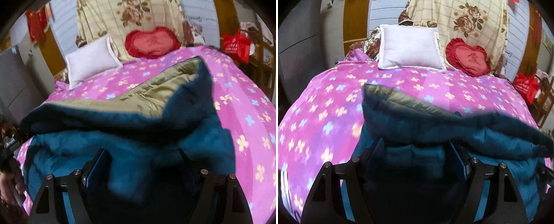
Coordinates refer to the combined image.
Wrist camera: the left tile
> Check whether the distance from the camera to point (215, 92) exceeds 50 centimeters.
no
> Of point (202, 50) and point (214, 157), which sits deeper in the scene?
point (202, 50)
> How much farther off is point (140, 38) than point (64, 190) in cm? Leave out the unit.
63.3
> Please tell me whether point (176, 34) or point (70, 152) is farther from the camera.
point (176, 34)
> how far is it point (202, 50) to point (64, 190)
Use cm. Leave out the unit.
93.8
